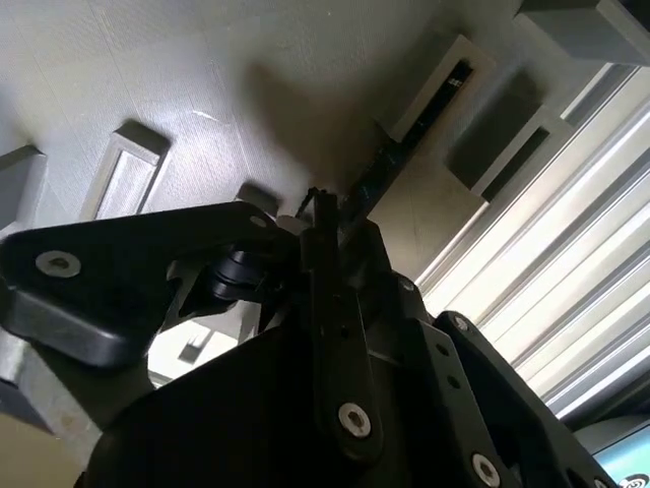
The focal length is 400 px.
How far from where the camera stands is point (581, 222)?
7.21 inches

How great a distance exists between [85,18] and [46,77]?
0.025 metres

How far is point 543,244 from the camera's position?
0.619 ft

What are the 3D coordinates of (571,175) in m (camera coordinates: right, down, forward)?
(0.106, -0.029, 0.171)

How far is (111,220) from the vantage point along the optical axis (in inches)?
3.41

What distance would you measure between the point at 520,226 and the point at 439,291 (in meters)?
0.048

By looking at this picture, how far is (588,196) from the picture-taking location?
0.177m

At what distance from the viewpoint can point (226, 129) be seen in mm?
147

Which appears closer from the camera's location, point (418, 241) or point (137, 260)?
point (137, 260)

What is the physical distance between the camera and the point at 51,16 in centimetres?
12.7

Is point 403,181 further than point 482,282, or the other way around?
point 482,282

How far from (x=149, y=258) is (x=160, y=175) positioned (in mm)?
81

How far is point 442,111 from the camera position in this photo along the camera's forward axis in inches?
4.90

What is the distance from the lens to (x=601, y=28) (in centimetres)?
10.7

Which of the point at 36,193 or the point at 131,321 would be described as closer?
the point at 131,321

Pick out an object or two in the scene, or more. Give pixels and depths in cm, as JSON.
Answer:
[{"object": "slot block", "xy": [447, 86], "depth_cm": 12.5}]

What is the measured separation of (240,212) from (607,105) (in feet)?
0.493

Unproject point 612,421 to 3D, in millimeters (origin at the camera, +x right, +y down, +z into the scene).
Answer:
(174, 107, 240)
